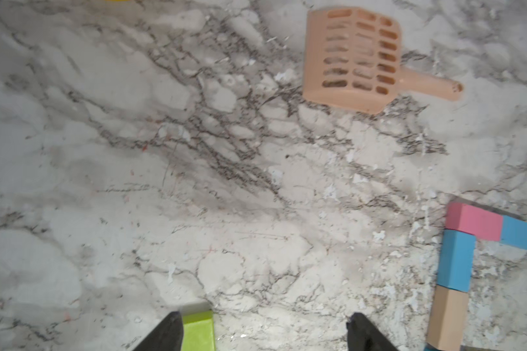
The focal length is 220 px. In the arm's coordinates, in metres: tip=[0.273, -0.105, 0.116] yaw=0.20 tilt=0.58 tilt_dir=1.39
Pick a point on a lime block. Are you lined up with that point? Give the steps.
Lime block: at (199, 349)
Spot straight below the gripper: (236, 264)
Offset right in the image ≈ -0.031 m
Offset up in the image ≈ -0.059 m
Image right, in the arm's axes = (cos(yaw), sin(yaw)) = (cos(0.20), sin(0.20)) = (0.980, 0.199)
Image up, in the arm's axes = (-sin(yaw), cos(yaw)) = (-0.199, 0.980)
Move = offset right × image right + offset up × image up = -0.031 × (0.980, 0.199) + (-0.059) × (-0.199, 0.980) = (-0.019, -0.064) m
Target = tip + move = (0.273, -0.105) + (-0.019, -0.064) = (0.254, -0.169) m
Distance to move = √((-0.019)² + (-0.064)²) = 0.067 m
Lined up (within 0.02 m)? 0.067 ≥ 0.02, so no
